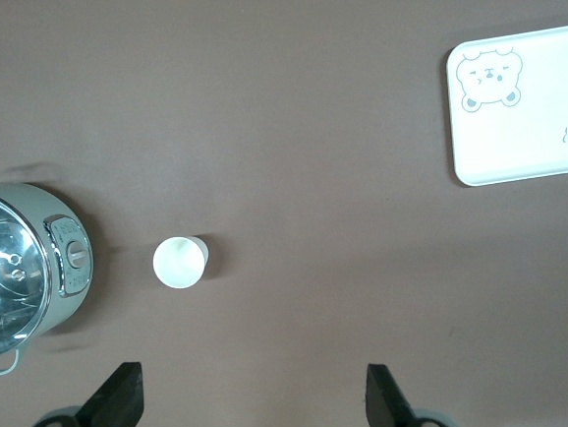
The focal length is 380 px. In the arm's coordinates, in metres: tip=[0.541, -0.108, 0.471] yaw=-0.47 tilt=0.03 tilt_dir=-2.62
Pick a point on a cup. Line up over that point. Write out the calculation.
Cup: pixel (180, 260)
Going straight down, the gripper lands at: (276, 245)
Offset right in the image ≈ -0.143 m
Offset up in the image ≈ -0.010 m
Image right, in the arm's axes = (cos(yaw), sin(yaw)) = (cos(-0.47), sin(-0.47)) = (0.892, -0.453)
Image up, in the arm's axes = (-sin(yaw), cos(yaw)) = (0.453, 0.892)
Move = offset right × image right + offset up × image up = -0.143 × (0.892, -0.453) + (-0.010) × (0.453, 0.892) = (-0.132, 0.056) m
Goal = tip + move = (0.541, -0.108) + (-0.132, 0.056) = (0.409, -0.052) m
Length of the move = √((-0.132)² + 0.056²) = 0.143 m
Already lined up (within 0.02 m)? 0.143 ≥ 0.02, so no
